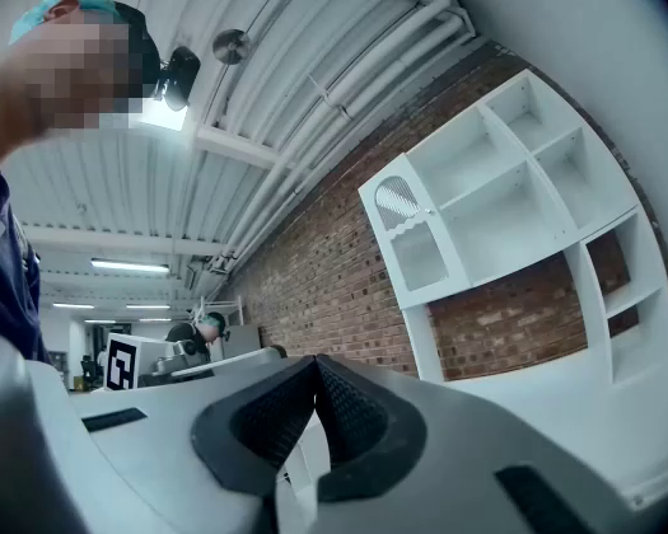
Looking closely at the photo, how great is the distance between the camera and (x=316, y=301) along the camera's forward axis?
5.453 ft

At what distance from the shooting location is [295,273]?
74.47 inches

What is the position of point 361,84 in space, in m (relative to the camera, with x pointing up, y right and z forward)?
(1.178, 0.204, 0.959)

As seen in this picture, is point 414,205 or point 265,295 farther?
point 265,295

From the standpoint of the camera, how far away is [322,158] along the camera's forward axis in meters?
1.451

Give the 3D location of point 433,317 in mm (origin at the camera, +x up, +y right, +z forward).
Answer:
(-274, 540, 983)

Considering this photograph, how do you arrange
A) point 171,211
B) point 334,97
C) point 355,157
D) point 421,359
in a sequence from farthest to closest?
point 171,211 → point 355,157 → point 334,97 → point 421,359

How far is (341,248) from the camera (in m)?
1.480

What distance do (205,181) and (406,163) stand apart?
196.1 cm

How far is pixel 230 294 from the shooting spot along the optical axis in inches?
133.08

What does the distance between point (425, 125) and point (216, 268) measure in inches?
128.16

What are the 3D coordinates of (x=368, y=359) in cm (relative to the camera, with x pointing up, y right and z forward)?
(-64.1, 24.4, 127.5)

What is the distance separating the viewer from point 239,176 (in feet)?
5.809

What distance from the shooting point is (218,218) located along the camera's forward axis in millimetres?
2280

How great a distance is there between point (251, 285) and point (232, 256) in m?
0.514

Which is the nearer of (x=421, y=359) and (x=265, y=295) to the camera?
(x=421, y=359)

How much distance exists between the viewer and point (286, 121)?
1368 mm

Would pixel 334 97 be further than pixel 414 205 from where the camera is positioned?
Yes

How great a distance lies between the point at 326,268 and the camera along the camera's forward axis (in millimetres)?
1593

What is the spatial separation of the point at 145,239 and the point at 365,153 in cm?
305.6

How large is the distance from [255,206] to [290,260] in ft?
2.136

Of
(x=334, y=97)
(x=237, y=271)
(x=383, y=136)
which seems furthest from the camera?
(x=237, y=271)

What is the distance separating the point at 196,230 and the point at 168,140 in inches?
67.14
